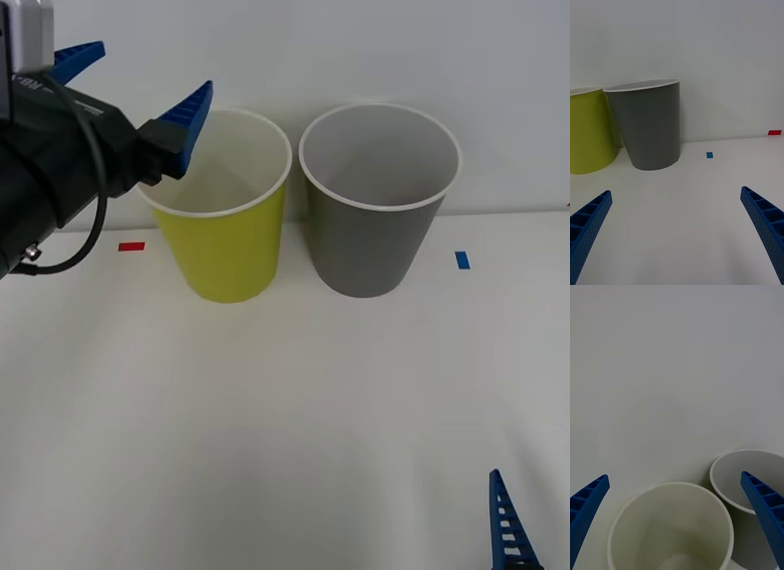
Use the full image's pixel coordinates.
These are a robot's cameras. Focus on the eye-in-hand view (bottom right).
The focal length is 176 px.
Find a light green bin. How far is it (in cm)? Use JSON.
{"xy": [659, 525], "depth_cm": 40.3}
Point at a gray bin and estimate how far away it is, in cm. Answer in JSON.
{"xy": [737, 469], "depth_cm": 47.9}
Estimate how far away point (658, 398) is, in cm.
32.6
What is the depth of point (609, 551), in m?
0.270
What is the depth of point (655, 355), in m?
0.304
